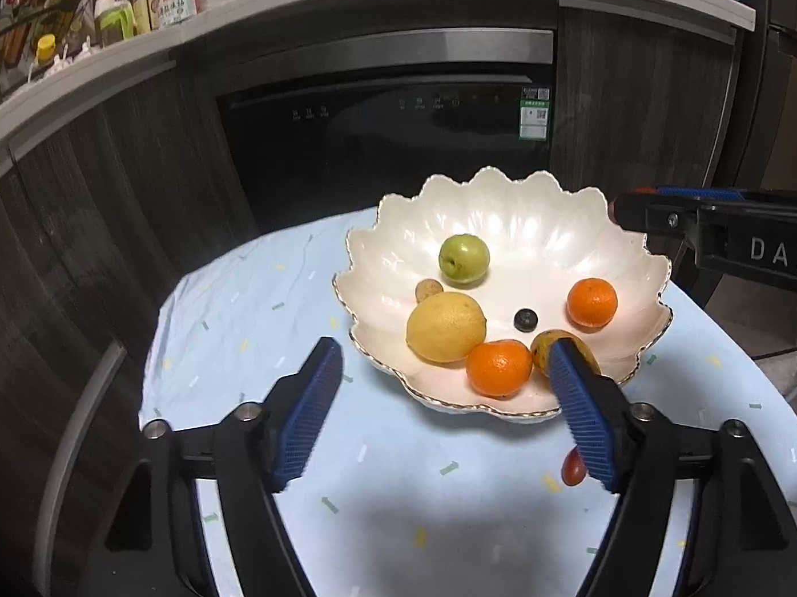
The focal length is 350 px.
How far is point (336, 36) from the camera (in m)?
0.437
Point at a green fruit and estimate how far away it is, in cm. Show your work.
Pixel: (463, 259)
Opposite edges: (438, 259), (490, 259)
Size in pixels = 490 − 438 = 52 px
Real size ≈ 4.8 cm
Distance = focal length × real size ÷ size in pixels = 350 × 4.8 ÷ 52 = 32.3 cm
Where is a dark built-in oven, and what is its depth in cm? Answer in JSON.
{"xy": [391, 137], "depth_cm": 54.3}
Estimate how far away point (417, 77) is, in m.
0.476
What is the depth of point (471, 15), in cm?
40.7
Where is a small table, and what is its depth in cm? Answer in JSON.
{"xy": [391, 502], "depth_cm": 19.1}
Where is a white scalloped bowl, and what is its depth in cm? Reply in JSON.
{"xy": [523, 228], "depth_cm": 38.1}
